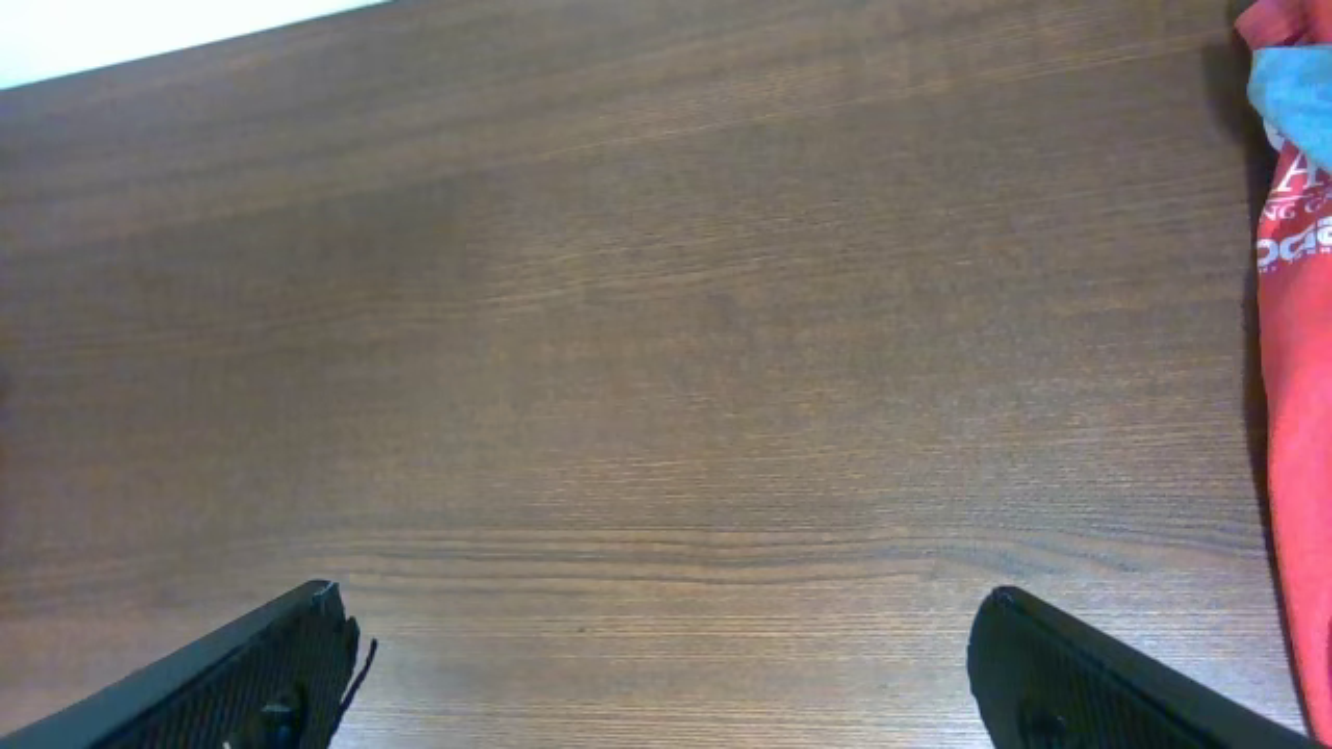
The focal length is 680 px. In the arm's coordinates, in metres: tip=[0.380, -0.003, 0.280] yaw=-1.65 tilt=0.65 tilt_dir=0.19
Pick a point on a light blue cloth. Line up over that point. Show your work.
Light blue cloth: at (1295, 94)
Going straight down, the gripper lands at: (766, 536)
Offset right in the image ≈ 0.263 m
Offset up in the image ≈ 0.216 m
Image right, in the arm's axes = (cos(yaw), sin(yaw)) = (cos(-1.65), sin(-1.65)) = (-0.079, -0.997)
Image up, in the arm's axes = (-sin(yaw), cos(yaw)) = (0.997, -0.079)
Move = offset right × image right + offset up × image up = 0.263 × (-0.079, -0.997) + 0.216 × (0.997, -0.079) = (0.195, -0.279) m
Target = tip + move = (0.380, -0.003) + (0.195, -0.279) = (0.575, -0.282) m
Length of the move = √(0.195² + (-0.279)²) = 0.340 m
Lined up to begin with (within 0.02 m)? 0.340 ≥ 0.02, so no
